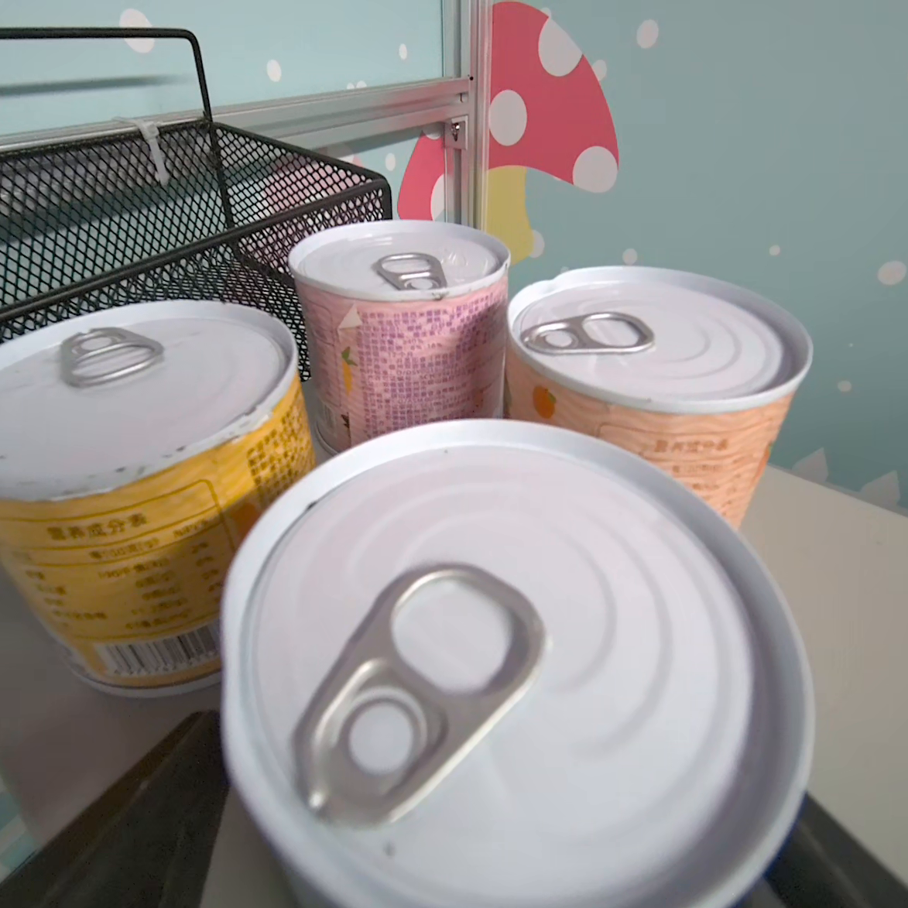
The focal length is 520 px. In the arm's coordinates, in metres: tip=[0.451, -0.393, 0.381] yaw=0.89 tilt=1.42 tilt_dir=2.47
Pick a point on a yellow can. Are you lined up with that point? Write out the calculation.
Yellow can: pixel (119, 497)
Going straight down, the gripper lands at: (448, 748)
Offset right in the image ≈ -0.057 m
Offset up in the image ≈ 0.024 m
Image right, in the arm's axes = (cos(yaw), sin(yaw)) = (cos(0.89), sin(0.89)) = (0.629, 0.777)
Image up, in the arm's axes = (-sin(yaw), cos(yaw)) = (-0.777, 0.629)
Move = offset right * image right + offset up * image up = -0.057 * (0.629, 0.777) + 0.024 * (-0.777, 0.629) = (-0.055, -0.029) m
New position = tip + move = (0.451, -0.393) + (-0.055, -0.029) = (0.396, -0.422) m
Distance to move = sqrt((-0.055)^2 + (-0.029)^2) = 0.062 m
Lined up (within 0.02 m)? 0.062 >= 0.02, so no
